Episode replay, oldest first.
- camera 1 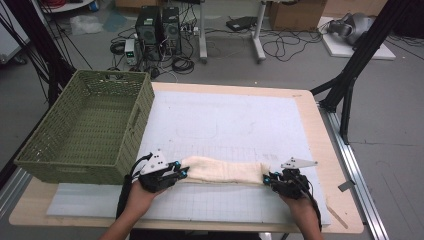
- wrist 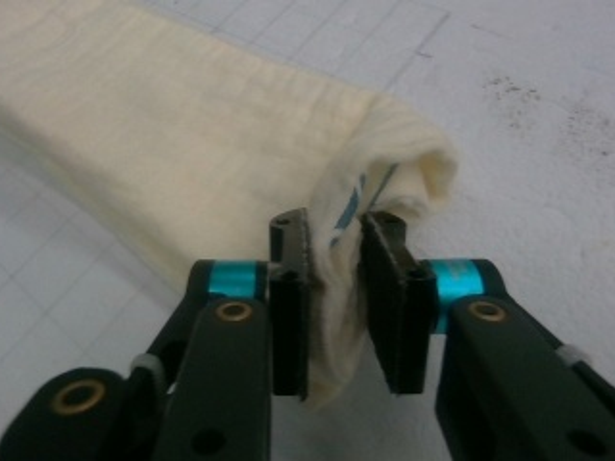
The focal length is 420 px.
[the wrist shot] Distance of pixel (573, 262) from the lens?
10.9 centimeters.
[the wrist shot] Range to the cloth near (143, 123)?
12.4 centimeters.
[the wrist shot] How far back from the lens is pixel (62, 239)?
13.0 centimeters.
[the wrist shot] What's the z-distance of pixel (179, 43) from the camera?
14.6 centimeters.
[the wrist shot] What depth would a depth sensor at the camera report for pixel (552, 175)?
12.1 centimeters.
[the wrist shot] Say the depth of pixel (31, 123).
13.4 centimeters.
